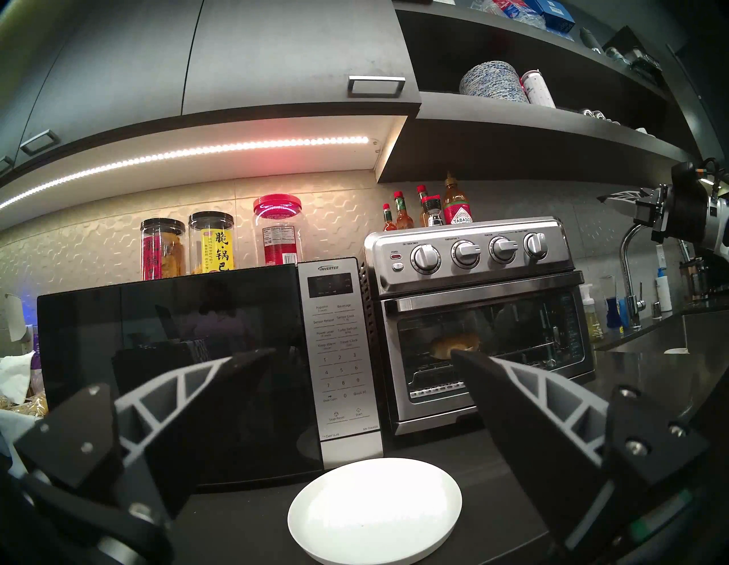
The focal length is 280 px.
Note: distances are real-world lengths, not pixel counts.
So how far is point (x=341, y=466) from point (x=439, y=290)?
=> 0.299 metres.
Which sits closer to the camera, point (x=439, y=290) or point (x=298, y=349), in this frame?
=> Point (x=298, y=349).
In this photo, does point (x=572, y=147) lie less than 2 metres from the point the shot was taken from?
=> Yes.
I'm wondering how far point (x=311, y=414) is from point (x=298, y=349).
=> 0.089 metres.
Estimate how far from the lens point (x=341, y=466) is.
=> 0.358 metres.
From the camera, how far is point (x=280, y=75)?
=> 0.481 metres.
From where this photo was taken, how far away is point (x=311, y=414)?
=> 0.363 metres.
